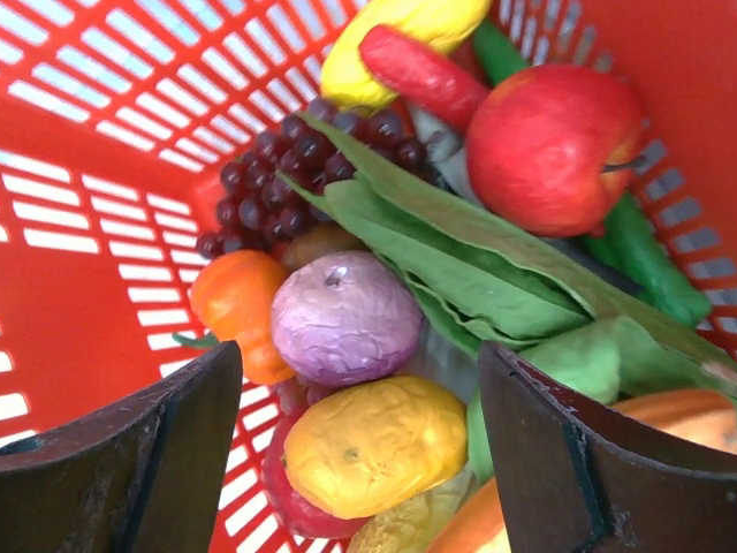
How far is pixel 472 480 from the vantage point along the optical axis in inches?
9.07

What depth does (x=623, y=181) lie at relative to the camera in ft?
0.721

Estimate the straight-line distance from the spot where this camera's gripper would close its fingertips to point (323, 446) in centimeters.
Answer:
8.3

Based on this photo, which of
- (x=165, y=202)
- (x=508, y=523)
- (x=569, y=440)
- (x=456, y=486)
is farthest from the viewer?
(x=165, y=202)

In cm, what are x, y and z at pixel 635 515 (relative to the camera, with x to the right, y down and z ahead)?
(3.4, 3.1, 6.3)

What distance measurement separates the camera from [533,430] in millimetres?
99

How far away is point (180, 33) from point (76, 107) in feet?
0.232

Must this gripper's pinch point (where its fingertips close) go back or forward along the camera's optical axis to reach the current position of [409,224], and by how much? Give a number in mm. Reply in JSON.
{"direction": "forward", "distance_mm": 74}

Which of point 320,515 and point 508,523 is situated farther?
point 320,515

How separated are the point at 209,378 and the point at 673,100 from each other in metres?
0.199

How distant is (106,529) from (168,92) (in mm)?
272

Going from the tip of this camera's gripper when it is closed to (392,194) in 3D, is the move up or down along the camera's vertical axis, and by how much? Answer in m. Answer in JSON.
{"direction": "up", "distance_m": 0.057}

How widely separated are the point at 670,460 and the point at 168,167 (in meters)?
0.350

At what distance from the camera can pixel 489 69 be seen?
1.031 feet

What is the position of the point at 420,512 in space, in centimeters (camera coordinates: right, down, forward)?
(2.7, 12.0, 25.1)

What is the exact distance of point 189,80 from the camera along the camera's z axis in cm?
28.6

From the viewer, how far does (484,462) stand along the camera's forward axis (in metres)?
0.217

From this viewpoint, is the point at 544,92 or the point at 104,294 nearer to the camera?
the point at 544,92

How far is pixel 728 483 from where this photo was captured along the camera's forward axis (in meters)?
0.046

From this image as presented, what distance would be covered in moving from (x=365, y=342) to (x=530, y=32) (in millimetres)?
208

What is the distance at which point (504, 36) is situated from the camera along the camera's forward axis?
1.043 feet

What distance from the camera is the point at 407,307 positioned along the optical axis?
23.2 centimetres

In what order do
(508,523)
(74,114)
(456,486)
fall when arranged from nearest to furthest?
(508,523)
(456,486)
(74,114)

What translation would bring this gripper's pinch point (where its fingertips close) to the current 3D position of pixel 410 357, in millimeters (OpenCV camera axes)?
(23, 18, 90)

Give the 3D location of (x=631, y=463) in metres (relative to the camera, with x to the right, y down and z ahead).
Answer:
(0.034, 0.024, 0.064)

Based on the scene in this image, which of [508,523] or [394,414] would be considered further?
[394,414]

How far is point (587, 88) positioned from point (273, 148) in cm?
18.0
